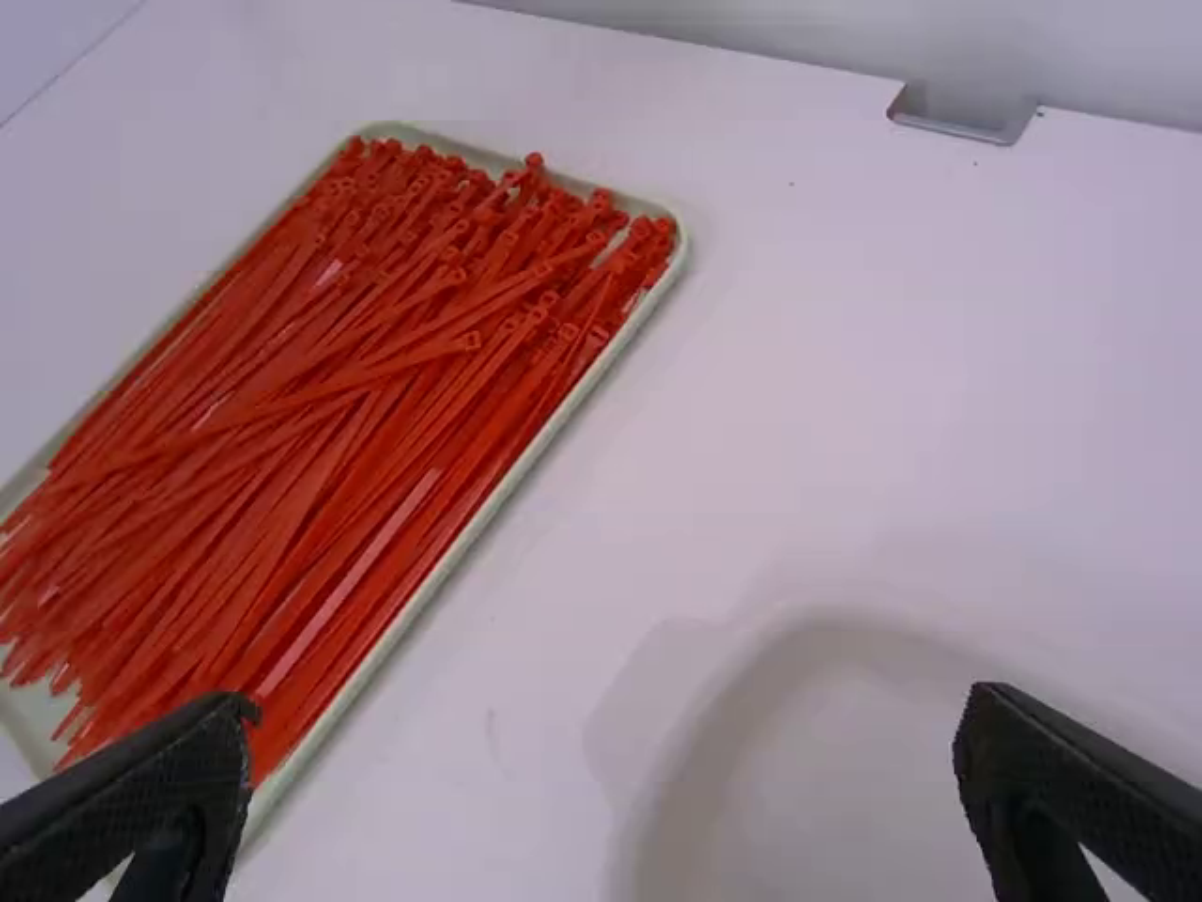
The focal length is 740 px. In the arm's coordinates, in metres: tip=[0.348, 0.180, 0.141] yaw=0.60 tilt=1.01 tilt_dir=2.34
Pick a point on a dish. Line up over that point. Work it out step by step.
Dish: pixel (844, 752)
Where the gripper would land: (749, 827)
Gap right in the picture ≈ 0.034 m
Gap up in the picture ≈ 0.022 m
Picture right, in the arm's axes = (cos(yaw), sin(yaw)) = (cos(0.60), sin(0.60)) = (0.825, 0.565)
Picture up, in the arm's axes = (-sin(yaw), cos(yaw)) = (-0.565, 0.825)
Move = gap right × picture right + gap up × picture up = 0.034 × (0.825, 0.565) + 0.022 × (-0.565, 0.825) = (0.016, 0.037) m
Goal = tip + move = (0.348, 0.180) + (0.016, 0.037) = (0.364, 0.217) m
Distance to move = √(0.016² + 0.037²) = 0.040 m
Lined up already (within 0.02 m)? 0.040 ≥ 0.02, so no
